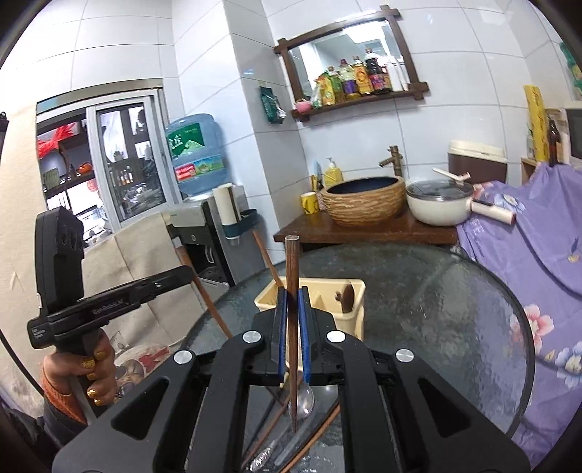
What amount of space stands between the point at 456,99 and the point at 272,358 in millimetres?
1269

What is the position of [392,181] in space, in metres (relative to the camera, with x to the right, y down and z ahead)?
(0.486, -0.256, 0.969)

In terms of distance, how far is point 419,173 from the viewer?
1.001 m

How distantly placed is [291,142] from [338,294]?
1070 millimetres

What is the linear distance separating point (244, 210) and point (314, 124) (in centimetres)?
64.2

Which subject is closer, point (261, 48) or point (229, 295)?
point (229, 295)

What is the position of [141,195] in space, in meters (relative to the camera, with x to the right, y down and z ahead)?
(-0.823, -0.216, 1.026)

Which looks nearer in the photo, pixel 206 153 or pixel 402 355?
pixel 402 355

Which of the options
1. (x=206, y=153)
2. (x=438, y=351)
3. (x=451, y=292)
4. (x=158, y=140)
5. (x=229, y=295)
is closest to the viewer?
(x=438, y=351)

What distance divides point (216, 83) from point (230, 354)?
1.255m

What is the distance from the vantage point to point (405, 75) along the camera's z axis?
0.790 meters

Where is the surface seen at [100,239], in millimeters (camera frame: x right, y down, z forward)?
(-954, 23, 819)

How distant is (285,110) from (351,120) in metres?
0.380

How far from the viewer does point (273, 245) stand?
1.181 meters

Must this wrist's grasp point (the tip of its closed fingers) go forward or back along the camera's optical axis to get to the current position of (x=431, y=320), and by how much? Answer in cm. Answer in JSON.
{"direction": "forward", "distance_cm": 22.4}

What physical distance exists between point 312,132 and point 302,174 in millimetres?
264

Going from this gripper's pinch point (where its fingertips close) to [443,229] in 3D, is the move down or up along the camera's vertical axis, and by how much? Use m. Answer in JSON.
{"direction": "up", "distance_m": 0.058}

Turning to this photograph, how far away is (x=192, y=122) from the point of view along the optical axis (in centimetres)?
86.9

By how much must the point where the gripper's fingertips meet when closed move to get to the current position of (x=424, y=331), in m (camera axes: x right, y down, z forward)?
(0.249, 0.144, 0.208)

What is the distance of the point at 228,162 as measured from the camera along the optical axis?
1.105 metres

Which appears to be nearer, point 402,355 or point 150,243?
point 402,355

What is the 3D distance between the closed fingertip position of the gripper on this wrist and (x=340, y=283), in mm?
196

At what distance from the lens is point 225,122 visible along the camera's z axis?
100.8 centimetres

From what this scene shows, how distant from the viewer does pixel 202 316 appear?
55.7 cm

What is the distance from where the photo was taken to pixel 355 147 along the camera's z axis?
1.133m

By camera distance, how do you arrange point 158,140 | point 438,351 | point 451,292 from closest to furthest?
point 438,351, point 451,292, point 158,140

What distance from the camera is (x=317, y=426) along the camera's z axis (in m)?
0.228
